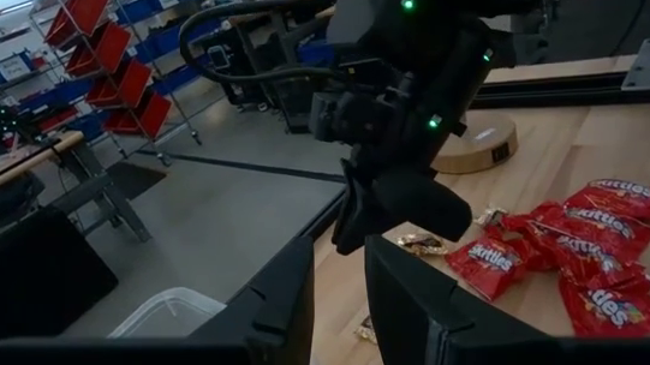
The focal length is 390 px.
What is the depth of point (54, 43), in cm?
340.0
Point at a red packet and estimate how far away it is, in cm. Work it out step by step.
Location: (489, 263)
Opposite edges: (468, 244), (510, 285)
Size in the image = sqrt((510 - 468)^2 + (285 - 244)^2) = 59 px
Actual size: about 6.3 cm
Distance = focal length * actual size / size in the image = 390 * 6.3 / 59 = 41.6 cm
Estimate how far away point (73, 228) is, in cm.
217.8
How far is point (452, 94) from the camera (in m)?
0.28
